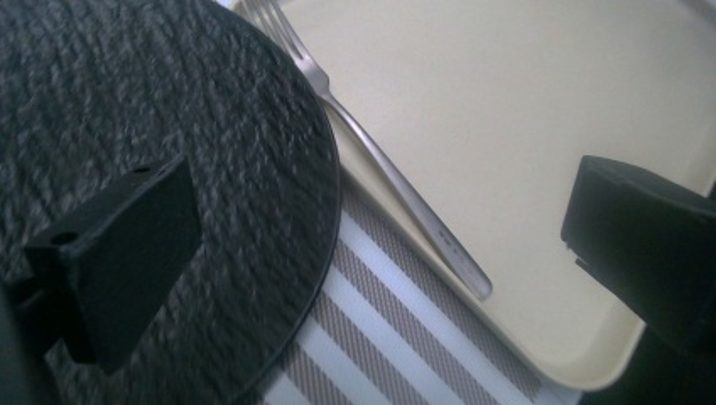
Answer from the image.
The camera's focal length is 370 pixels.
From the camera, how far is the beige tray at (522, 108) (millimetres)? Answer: Approx. 233 mm
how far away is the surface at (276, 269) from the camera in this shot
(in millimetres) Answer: Approx. 143 mm
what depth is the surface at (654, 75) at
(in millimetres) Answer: Approx. 286 mm
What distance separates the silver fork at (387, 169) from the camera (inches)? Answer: Approx. 7.5 in
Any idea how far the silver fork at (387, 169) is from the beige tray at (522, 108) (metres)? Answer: Approx. 0.108 m
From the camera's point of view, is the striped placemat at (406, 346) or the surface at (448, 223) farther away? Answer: The surface at (448, 223)
